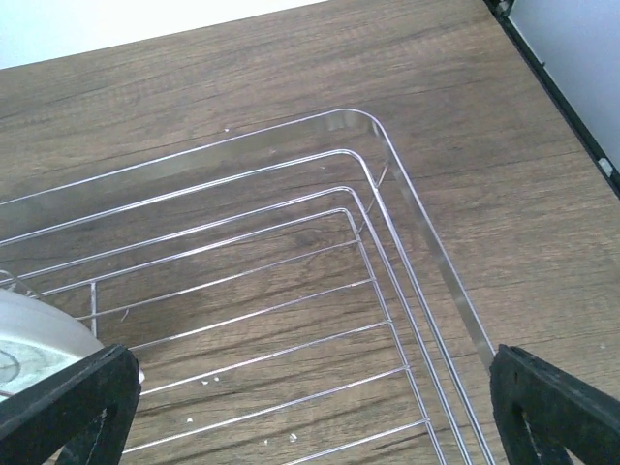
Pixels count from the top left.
does the point at (285, 111) sit further than 30 inches away from the lens
(Y/N)
=> N
Range to the point at (542, 216), in inches? Number only.
=> 11.5
Give me the range from the camera to the point at (109, 309). Measure in inches. Number only.
=> 11.4
Which is farther out, the point at (392, 35) or the point at (517, 320)?
=> point at (392, 35)
Give me the depth of the point at (589, 214). Measure in inches. Number only.
=> 11.4
